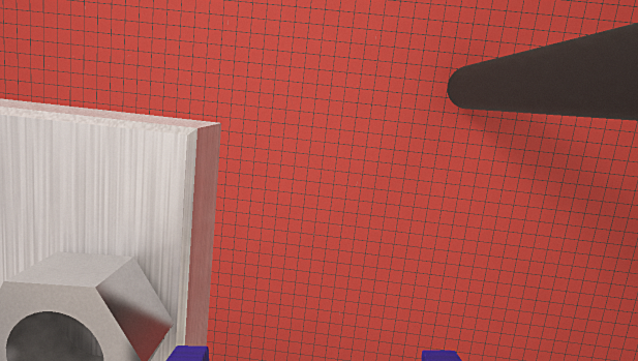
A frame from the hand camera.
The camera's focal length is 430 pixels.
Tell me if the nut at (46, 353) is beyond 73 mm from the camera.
yes
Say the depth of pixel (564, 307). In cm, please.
~100.8 cm
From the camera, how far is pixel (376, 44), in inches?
~35.9 in
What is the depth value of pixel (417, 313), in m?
~1.020 m
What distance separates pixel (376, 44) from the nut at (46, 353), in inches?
~34.8 in
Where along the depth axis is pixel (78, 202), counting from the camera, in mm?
~116 mm
